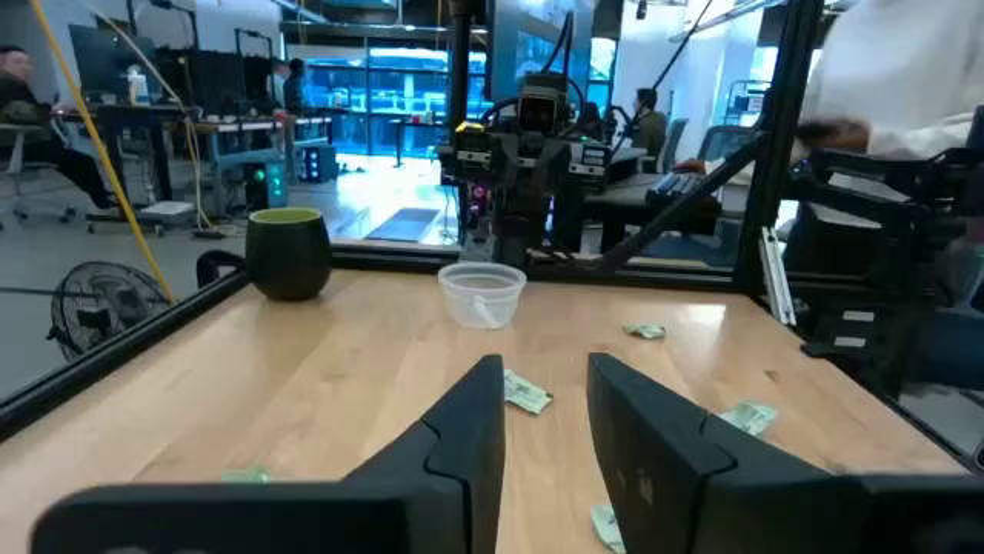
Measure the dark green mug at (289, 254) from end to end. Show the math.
Real size ~ 11.9 cm
Endpoints: (289, 208), (289, 300)
Size in the image = 300 - 208 = 92 px
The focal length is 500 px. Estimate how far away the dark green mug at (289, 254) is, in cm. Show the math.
Distance = focal length * real size / size in the image = 500 * 11.9 / 92 = 64.7 cm
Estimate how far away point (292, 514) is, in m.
0.035
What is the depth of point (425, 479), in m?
0.057
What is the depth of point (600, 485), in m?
0.343
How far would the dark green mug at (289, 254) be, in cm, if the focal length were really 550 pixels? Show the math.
Distance = focal length * real size / size in the image = 550 * 11.9 / 92 = 71.1 cm
